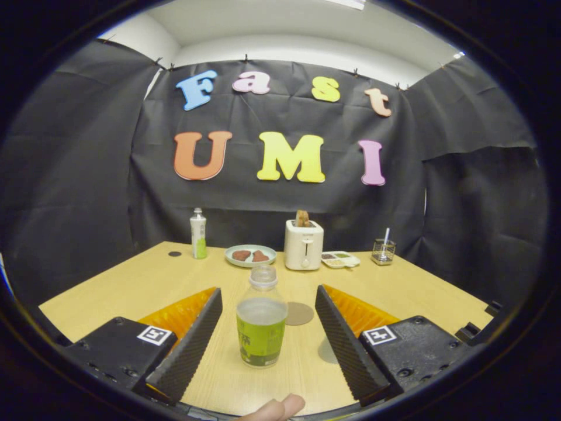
**Which is closest to the camera between the plate at <250, 255> and the bottle at <261, 317>?**
the bottle

**At what distance from the camera does the small tray at <340, 259> appear? Roughly is fine.**
72 centimetres

**is the spot at pixel <208, 217> behind the wooden table at <138, 286> depth-wise**
yes

**How far are the wooden table at <138, 286> and the white toaster at <304, 244> from each other? Roughly is fine.**
53 centimetres

**How far does the camera sit from the round brown coaster at <299, 313>? Roughly is fine.**
36 centimetres

**what depth is the white toaster at <304, 244> at
Roughly is fine.**
61 centimetres

**depth from camera for the spot at pixel <162, 234>
Roughly is fine.**
84 centimetres

